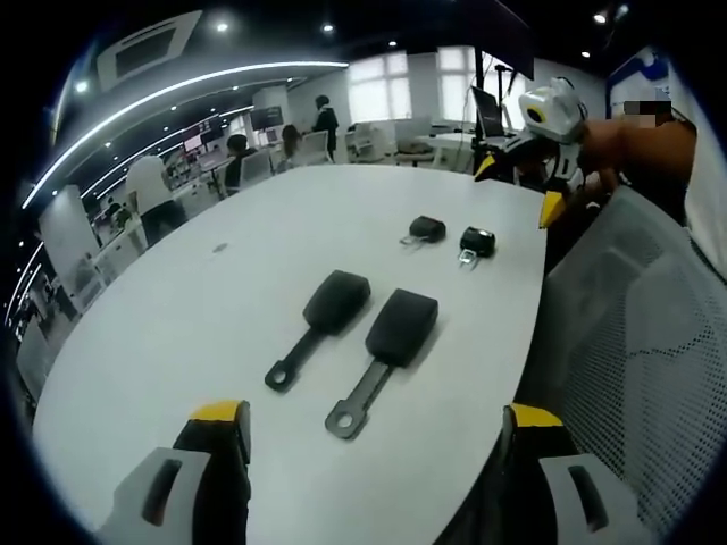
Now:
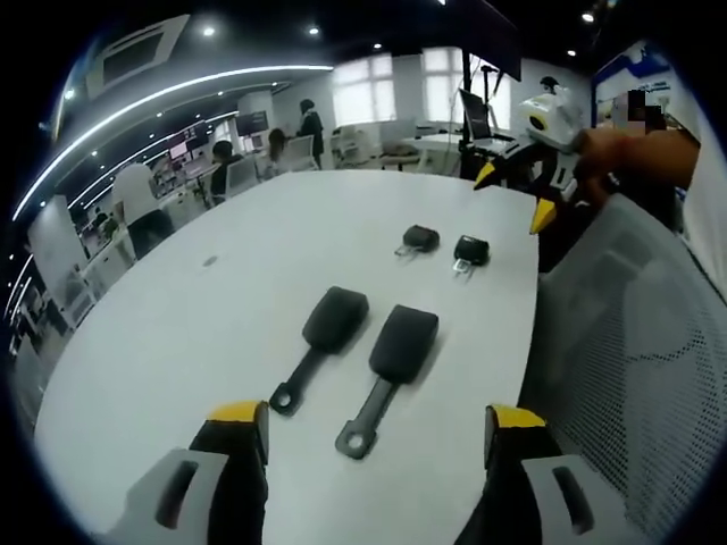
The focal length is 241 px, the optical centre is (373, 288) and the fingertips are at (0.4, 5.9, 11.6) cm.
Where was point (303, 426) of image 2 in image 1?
[296, 403]
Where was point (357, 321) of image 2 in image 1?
[358, 304]
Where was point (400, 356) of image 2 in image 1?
[397, 339]
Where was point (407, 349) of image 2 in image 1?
[404, 332]
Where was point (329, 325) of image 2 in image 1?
[330, 307]
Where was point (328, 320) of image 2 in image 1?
[329, 302]
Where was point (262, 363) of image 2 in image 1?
[264, 342]
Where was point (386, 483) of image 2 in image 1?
[374, 465]
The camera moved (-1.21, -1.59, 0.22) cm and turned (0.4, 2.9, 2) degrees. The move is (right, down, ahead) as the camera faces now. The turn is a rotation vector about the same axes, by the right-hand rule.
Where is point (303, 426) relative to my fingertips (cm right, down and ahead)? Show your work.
Match in image 1: (296, 403)
Lens distortion: too large to triangulate
Depth by eye ≈ 18.3 cm
Right of the camera ≈ -6.2 cm
Down from the camera ≈ 12.3 cm
Offset = (right, down, depth) - fingertips = (-6.2, 12.3, 18.3) - (0.4, 5.9, 11.6) = (-6.6, 6.4, 6.7) cm
Between the fingers? no
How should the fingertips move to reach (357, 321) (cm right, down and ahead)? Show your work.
Match in image 1: (358, 304)
Lens distortion: small
Without the rotation = (358, 304) rotated by (-0.4, -2.9, -2) degrees = (346, 306)
Parallax in y = 306 - 321 = -15 px
Pixels from centre = 306 - 288 = 18 px
Depth = (focal length · move down - pixels from centre · move ahead) / parallax = (241 · (-1.59) - 18 · 0.22) / (-15) = (-383.19 - 3.96) / (-15) = -387.15 / (-15) = 25.8 cm
Right of the camera ≈ -1.7 cm
Down from the camera ≈ 3.7 cm
Offset = (right, down, depth) - fingertips = (-1.7, 3.7, 25.8) - (0.4, 5.9, 11.6) = (-2.1, -2.2, 14.2) cm
Between the fingers? no
